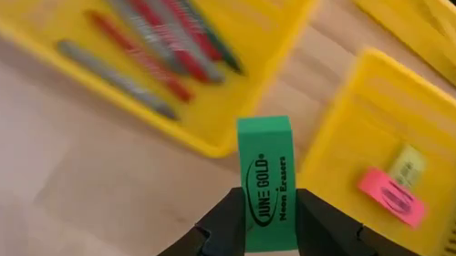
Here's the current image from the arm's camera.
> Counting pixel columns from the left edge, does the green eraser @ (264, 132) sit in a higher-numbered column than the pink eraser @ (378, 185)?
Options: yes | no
no
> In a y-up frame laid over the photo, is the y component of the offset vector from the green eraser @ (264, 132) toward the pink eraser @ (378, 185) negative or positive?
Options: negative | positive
negative
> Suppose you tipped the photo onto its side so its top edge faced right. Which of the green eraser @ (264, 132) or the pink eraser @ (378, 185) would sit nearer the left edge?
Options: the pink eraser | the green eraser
the pink eraser
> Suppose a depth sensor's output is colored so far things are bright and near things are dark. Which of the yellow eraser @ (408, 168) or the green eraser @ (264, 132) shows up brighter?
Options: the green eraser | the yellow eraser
the yellow eraser
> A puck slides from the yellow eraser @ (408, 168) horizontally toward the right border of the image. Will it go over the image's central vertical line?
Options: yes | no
no
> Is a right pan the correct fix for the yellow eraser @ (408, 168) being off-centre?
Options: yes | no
yes
